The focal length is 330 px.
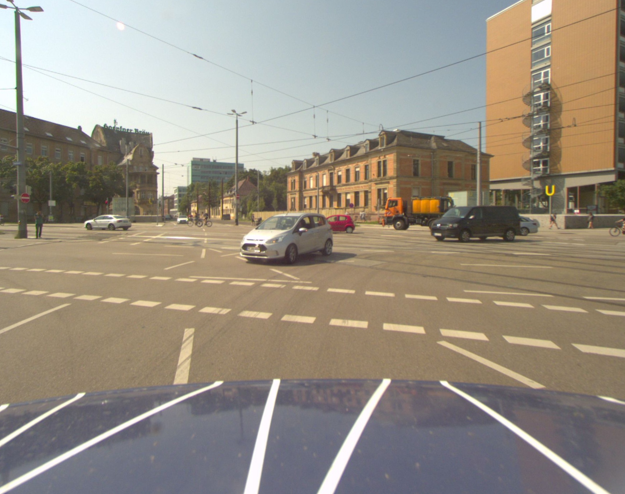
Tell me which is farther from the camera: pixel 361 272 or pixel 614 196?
pixel 614 196

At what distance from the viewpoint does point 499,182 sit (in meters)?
63.6

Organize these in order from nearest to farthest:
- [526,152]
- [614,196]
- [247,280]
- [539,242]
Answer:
[247,280]
[539,242]
[614,196]
[526,152]

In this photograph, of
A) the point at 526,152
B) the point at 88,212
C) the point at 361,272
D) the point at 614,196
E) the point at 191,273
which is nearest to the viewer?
the point at 191,273

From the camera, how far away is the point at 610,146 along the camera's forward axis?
1960 inches

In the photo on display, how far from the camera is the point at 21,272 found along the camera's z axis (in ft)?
28.9

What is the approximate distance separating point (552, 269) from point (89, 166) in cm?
7669

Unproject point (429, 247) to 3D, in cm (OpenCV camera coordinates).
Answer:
(550, -6, 1644)

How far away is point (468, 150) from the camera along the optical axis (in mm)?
53587

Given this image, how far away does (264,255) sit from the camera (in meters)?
9.49

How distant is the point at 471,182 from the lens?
2120 inches

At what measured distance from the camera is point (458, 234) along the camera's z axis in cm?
1792

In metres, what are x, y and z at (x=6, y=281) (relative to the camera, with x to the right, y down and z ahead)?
(-7.80, 0.90, 7.57)

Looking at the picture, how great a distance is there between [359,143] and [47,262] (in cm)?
5484

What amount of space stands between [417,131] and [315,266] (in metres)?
47.5

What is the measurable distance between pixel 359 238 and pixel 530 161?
49600mm

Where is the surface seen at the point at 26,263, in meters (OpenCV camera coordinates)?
(-9.86, 0.59, 10.24)

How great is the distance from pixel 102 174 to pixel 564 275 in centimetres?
6689

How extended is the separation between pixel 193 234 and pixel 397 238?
14.6 m

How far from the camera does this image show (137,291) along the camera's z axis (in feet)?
22.1

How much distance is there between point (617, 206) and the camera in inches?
2092

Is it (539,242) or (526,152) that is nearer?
(539,242)

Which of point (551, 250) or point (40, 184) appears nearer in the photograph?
point (551, 250)
